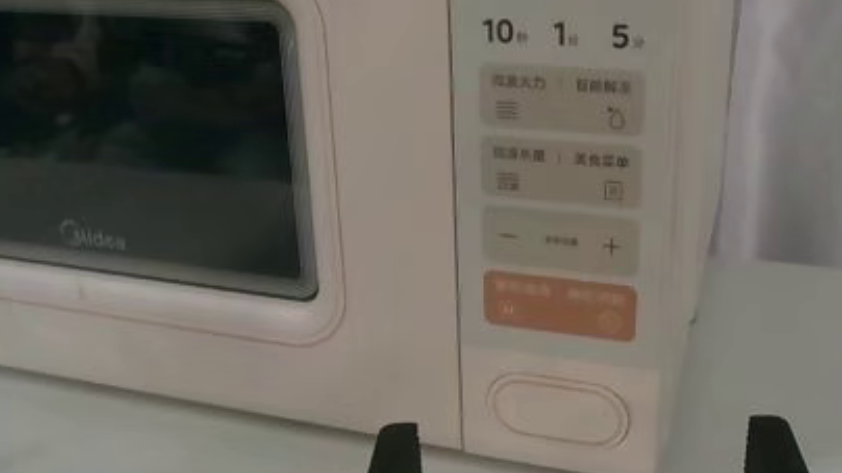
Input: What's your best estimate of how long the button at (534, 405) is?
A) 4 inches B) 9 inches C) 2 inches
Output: C
